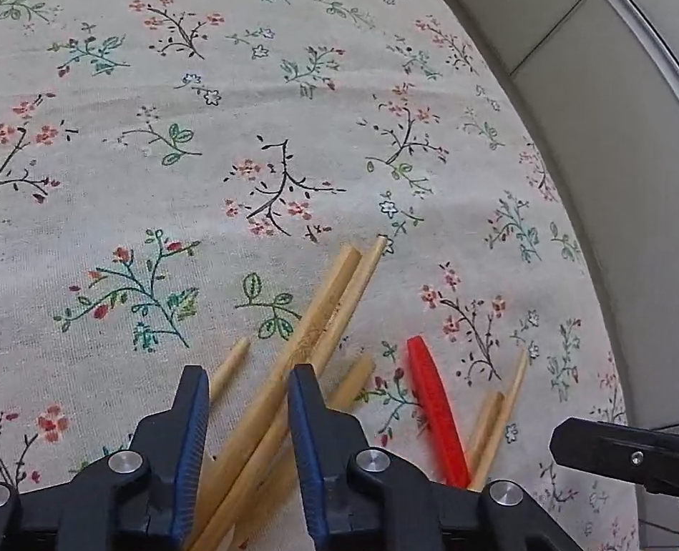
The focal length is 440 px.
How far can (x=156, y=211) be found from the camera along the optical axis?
0.521 feet

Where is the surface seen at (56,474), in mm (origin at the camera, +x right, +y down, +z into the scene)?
(-88, 66, 110)

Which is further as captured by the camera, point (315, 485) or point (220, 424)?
point (220, 424)

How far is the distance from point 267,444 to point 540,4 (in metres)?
0.939

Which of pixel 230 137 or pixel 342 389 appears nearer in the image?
pixel 342 389

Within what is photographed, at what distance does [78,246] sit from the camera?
5.49 inches

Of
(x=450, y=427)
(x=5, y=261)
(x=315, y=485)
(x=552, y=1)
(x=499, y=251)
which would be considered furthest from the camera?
(x=552, y=1)

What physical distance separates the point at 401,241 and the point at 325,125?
6.9 cm

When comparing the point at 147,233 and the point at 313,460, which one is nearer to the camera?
the point at 313,460

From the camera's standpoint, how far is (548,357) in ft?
0.743

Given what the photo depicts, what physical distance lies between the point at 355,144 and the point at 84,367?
0.162m

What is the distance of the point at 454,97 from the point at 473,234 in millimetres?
107

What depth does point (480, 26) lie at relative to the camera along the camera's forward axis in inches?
34.18

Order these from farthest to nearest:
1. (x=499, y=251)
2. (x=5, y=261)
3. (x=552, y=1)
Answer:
(x=552, y=1) > (x=499, y=251) > (x=5, y=261)

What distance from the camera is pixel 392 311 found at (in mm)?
189

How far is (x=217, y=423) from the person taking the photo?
0.463 feet

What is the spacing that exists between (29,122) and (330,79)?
157mm

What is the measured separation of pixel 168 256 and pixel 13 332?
0.064m

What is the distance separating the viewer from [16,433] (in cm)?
10.8

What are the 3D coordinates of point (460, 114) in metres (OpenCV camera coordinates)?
(0.083, -0.103, 0.269)

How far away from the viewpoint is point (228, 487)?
0.386 feet

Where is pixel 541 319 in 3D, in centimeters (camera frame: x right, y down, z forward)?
(11.6, 2.5, 23.3)

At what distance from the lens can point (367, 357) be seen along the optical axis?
0.172 m
